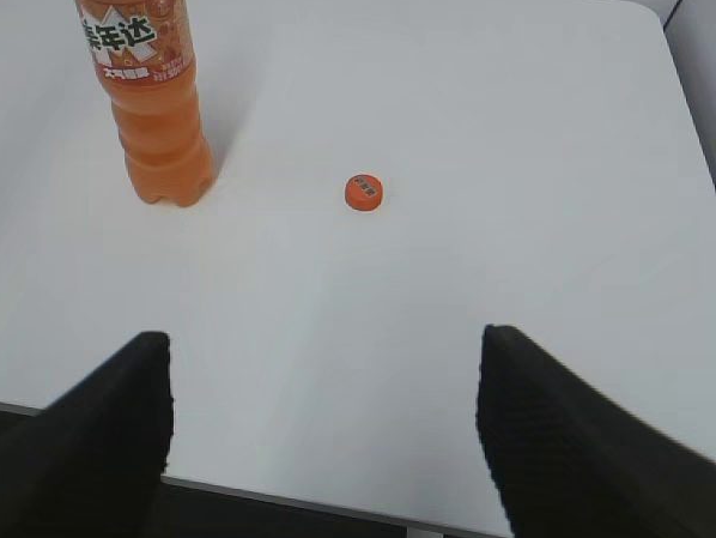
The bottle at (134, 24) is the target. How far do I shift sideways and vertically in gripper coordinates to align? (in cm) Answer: It's 10.7cm left and 5.1cm up in the gripper's frame.
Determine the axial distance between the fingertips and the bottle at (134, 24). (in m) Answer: Something like 0.266m.
